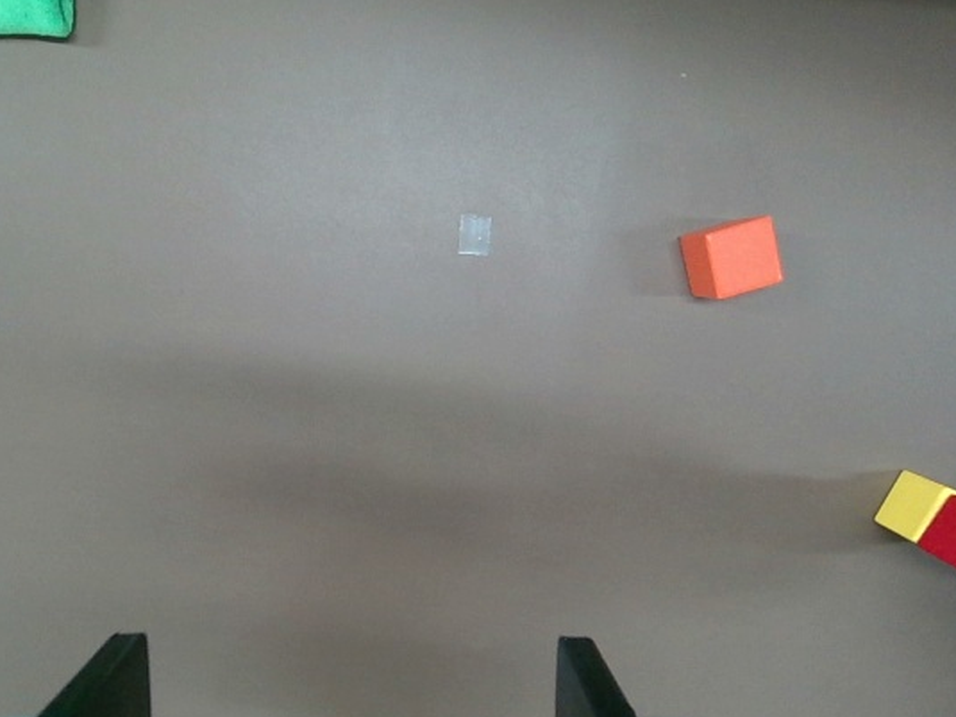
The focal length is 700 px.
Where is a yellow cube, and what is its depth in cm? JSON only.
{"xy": [915, 499], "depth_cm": 54.9}
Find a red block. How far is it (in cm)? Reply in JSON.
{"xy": [935, 542], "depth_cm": 52.2}
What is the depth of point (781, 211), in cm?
53.3
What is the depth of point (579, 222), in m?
0.535
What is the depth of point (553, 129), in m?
0.521
